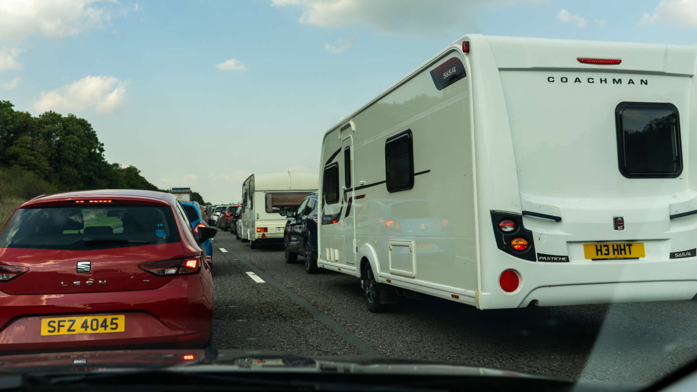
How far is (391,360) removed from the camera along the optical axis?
2347 mm

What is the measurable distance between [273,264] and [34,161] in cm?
7225

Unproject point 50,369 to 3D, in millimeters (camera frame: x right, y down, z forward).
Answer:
(-932, 543, 1928)

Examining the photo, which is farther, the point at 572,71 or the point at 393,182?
the point at 393,182

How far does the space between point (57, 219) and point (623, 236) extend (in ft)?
15.1

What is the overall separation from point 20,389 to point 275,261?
14.7 metres

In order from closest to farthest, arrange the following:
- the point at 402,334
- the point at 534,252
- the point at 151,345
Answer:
1. the point at 151,345
2. the point at 534,252
3. the point at 402,334

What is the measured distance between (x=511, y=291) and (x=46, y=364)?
3.92 m

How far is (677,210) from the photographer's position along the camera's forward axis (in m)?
5.57

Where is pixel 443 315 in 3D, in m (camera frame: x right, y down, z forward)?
(1.18, 1.49, 7.83)

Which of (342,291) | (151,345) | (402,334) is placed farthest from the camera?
(342,291)

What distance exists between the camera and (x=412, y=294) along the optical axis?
284 inches

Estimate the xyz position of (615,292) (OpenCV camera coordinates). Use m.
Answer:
(2.25, 0.81, 5.38)

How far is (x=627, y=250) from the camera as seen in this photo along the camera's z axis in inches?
214

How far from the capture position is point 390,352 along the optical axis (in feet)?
19.0

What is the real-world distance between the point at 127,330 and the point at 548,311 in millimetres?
5462

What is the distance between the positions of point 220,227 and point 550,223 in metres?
41.1

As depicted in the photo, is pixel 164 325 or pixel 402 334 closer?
pixel 164 325

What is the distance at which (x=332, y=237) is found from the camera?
10118mm

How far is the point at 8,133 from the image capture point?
254ft

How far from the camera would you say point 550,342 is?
6238 mm

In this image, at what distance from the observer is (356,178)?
8.79 m

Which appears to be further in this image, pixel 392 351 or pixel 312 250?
pixel 312 250
